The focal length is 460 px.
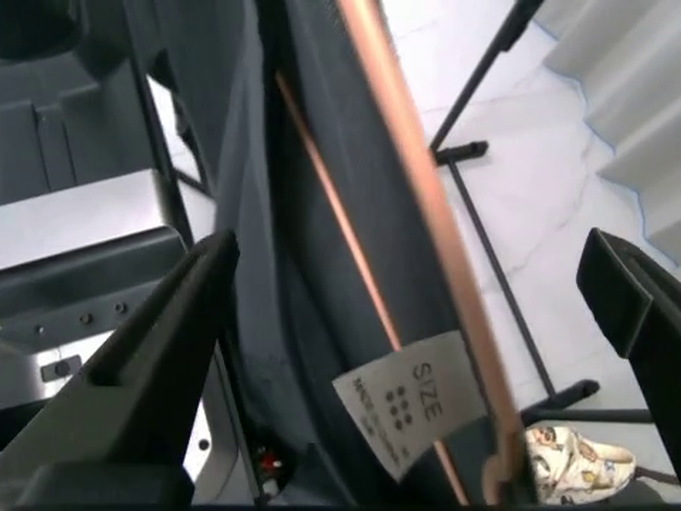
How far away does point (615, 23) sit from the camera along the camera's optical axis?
122.4 cm

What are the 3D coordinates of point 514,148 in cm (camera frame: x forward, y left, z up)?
(132.7, -52.0, 32.1)

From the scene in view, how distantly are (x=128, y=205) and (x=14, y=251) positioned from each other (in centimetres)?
8.4

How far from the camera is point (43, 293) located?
354mm

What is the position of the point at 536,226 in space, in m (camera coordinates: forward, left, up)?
(1.258, -0.559, 0.084)

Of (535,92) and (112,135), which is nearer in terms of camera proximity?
(112,135)

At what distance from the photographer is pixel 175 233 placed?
1.170ft

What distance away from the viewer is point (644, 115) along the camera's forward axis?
1239 millimetres

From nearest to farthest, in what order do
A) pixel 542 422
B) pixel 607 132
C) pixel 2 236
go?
pixel 2 236, pixel 542 422, pixel 607 132

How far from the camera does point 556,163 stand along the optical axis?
1336mm

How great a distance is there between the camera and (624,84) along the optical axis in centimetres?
124.2

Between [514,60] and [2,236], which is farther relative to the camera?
[514,60]

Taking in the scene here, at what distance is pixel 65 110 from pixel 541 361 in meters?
1.124

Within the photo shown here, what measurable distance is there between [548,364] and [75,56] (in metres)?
1.155

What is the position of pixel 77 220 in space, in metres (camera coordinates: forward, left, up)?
(0.351, 0.194, 0.026)

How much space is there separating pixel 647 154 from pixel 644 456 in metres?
0.830

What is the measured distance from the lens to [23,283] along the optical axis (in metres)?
0.346

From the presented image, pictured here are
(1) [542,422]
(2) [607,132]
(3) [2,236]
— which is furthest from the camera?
(2) [607,132]

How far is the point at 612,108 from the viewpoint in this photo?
4.299ft

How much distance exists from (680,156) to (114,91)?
4.475ft

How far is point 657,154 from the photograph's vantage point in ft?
3.957

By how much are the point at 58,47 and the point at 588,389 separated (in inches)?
48.55

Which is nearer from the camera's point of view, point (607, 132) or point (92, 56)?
point (92, 56)
